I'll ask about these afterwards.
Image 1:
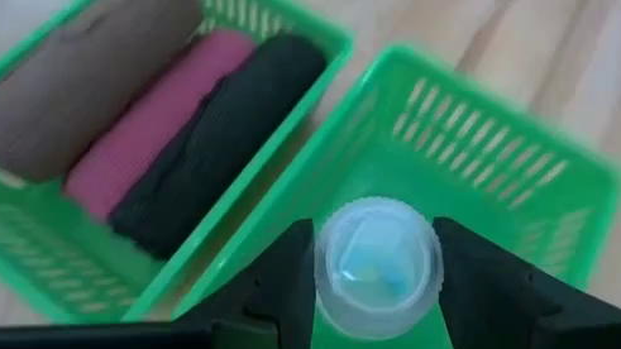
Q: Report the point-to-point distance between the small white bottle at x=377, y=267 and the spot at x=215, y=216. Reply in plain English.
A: The vector from the small white bottle at x=377, y=267 to the spot at x=215, y=216 has a length of 0.083 m.
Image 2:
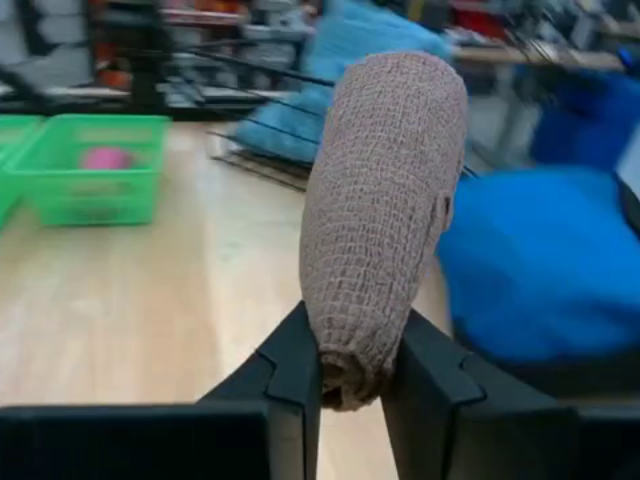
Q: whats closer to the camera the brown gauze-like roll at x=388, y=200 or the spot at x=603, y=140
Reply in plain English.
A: Out of the brown gauze-like roll at x=388, y=200 and the spot at x=603, y=140, closest to the camera is the brown gauze-like roll at x=388, y=200.
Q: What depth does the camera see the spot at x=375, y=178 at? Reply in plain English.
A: Relative to the camera, the spot at x=375, y=178 sits at a depth of 0.097 m.
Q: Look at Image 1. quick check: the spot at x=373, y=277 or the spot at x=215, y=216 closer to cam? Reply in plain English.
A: Of the spot at x=373, y=277 and the spot at x=215, y=216, the lower depth value goes to the spot at x=373, y=277.
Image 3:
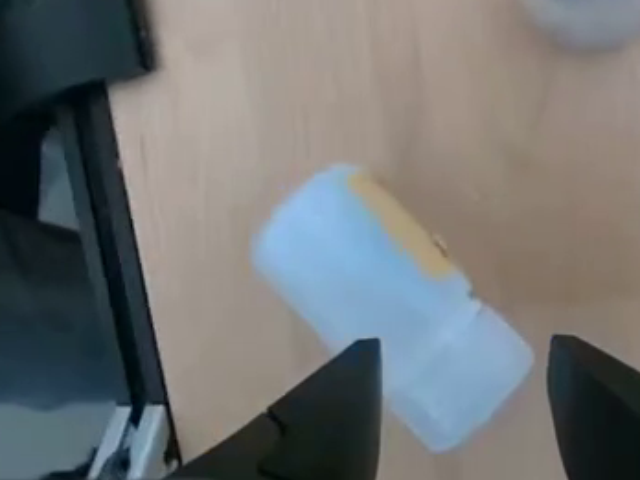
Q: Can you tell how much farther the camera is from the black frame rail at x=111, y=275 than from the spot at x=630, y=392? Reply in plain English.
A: Seen from the camera, the black frame rail at x=111, y=275 lies further off than the spot at x=630, y=392 by about 0.114 m.
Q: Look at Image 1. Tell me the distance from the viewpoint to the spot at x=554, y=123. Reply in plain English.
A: Judging by eye, the spot at x=554, y=123 is 0.249 m from the camera.
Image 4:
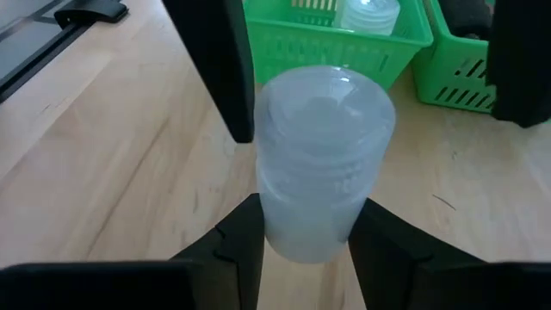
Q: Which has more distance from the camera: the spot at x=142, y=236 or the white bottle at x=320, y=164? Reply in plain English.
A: Of the white bottle at x=320, y=164 and the spot at x=142, y=236, the camera is farther from the spot at x=142, y=236.
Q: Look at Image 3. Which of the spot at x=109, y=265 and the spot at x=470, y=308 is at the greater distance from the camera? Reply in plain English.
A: Seen from the camera, of the spot at x=109, y=265 and the spot at x=470, y=308 the further one is the spot at x=109, y=265.
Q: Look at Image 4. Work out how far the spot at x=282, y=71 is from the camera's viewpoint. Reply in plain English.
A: Relative to the camera, the spot at x=282, y=71 sits at a depth of 0.181 m.
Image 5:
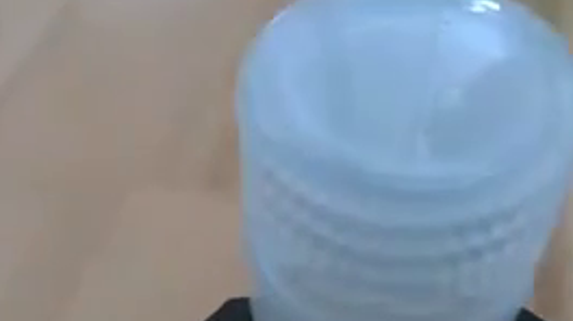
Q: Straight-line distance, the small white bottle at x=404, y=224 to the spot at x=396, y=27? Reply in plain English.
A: The small white bottle at x=404, y=224 and the spot at x=396, y=27 sit about 0.020 m from each other.
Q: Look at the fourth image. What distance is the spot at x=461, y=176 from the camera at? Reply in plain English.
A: The depth of the spot at x=461, y=176 is 0.161 m.
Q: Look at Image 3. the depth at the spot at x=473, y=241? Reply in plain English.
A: The camera is separated from the spot at x=473, y=241 by 0.138 m.
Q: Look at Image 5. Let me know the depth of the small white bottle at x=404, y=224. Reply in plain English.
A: The small white bottle at x=404, y=224 appears at a camera distance of 0.056 m.
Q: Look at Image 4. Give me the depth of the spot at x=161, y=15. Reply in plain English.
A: The spot at x=161, y=15 lies at roughly 0.259 m from the camera.
